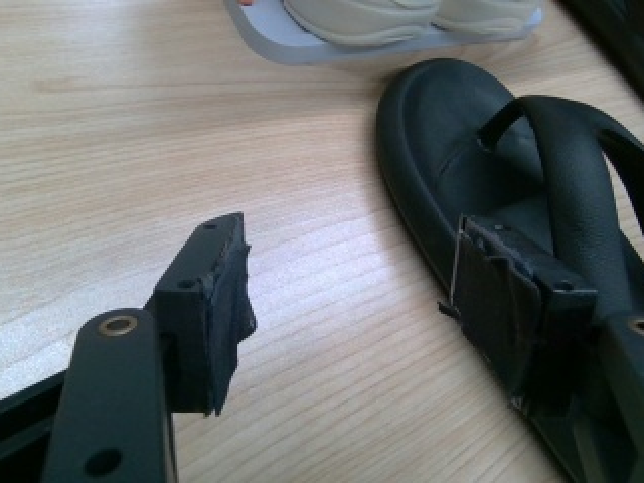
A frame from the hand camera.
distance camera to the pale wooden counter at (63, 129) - 17.3 centimetres
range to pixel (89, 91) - 18.4 centimetres
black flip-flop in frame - yes
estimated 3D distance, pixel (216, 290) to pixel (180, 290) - 0.8 centimetres
